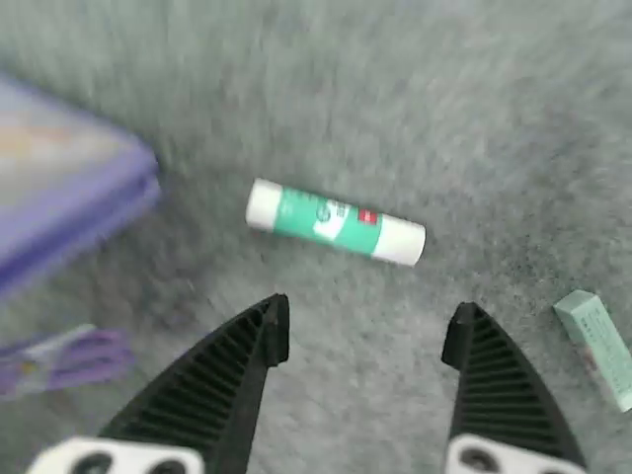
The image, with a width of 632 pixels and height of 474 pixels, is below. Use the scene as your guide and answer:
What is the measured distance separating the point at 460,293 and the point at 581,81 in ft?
0.423

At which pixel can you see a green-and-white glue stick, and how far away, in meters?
(336, 222), 0.210 meters

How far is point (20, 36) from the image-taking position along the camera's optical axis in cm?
22.0

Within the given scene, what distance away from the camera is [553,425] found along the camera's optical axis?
0.264 ft

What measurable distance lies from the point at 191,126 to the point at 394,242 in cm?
11.6

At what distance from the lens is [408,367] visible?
0.741ft

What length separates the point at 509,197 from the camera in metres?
0.231

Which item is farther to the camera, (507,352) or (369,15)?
(369,15)

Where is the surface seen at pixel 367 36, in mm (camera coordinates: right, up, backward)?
(22, 104, -230)

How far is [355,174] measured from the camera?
0.226m

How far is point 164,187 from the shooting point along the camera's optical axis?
0.723 ft

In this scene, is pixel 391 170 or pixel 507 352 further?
pixel 391 170

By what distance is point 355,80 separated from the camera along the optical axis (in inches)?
8.98

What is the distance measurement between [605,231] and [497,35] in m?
0.117

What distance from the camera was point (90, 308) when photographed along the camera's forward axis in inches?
8.51

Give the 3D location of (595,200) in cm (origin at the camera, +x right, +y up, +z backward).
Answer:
(14.1, 1.9, -23.3)

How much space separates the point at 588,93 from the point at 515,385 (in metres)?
0.203
